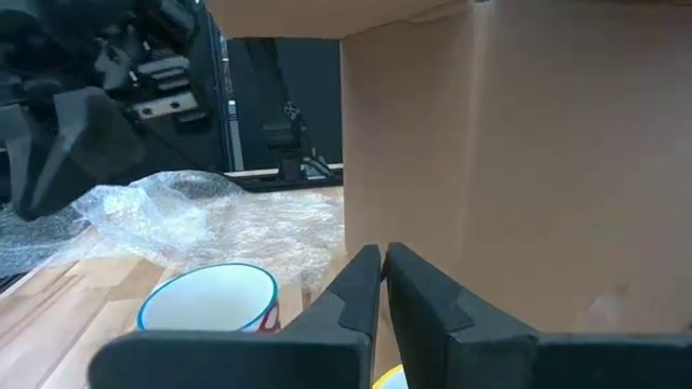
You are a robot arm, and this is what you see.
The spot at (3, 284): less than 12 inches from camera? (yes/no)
No

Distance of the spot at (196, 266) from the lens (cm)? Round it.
47 centimetres

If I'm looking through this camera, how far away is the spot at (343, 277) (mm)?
80 millimetres

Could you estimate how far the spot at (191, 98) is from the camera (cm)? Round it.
25 centimetres

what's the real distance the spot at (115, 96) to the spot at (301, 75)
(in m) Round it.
0.88 metres

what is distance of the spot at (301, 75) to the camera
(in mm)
1070 millimetres

